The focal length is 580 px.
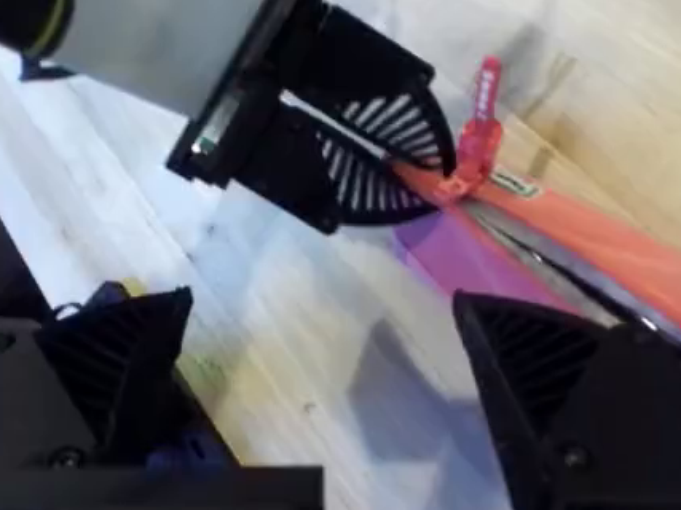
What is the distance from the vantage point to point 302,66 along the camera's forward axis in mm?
245

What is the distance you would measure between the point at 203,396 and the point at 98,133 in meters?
0.250

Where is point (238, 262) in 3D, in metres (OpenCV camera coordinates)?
(-0.075, 0.005, 0.424)

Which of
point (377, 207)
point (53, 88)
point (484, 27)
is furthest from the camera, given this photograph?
point (53, 88)

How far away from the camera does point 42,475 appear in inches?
4.03

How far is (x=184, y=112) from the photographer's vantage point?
0.225 metres

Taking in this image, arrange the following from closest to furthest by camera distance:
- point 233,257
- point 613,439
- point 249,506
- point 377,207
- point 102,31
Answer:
point 249,506
point 613,439
point 102,31
point 377,207
point 233,257

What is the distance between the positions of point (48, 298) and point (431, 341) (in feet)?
1.112

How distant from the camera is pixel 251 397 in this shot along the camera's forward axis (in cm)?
40.5

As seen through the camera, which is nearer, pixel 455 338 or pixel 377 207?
pixel 377 207

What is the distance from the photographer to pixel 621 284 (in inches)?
10.79

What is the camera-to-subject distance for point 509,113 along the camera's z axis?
0.360 m

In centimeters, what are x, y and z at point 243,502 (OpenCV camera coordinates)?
(-1.6, 4.1, 9.6)

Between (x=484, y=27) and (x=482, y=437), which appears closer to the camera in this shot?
(x=482, y=437)

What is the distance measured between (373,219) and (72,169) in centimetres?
34.0

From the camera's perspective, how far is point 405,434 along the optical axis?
0.359 meters

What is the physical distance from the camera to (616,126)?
0.335 m

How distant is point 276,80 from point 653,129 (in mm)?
217

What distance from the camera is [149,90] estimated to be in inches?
8.00

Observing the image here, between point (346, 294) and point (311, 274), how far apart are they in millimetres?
29

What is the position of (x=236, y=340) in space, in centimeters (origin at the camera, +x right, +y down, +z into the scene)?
(-7.4, 6.1, 41.6)

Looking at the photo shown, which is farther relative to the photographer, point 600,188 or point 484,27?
point 484,27

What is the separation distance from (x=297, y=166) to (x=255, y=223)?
0.172m
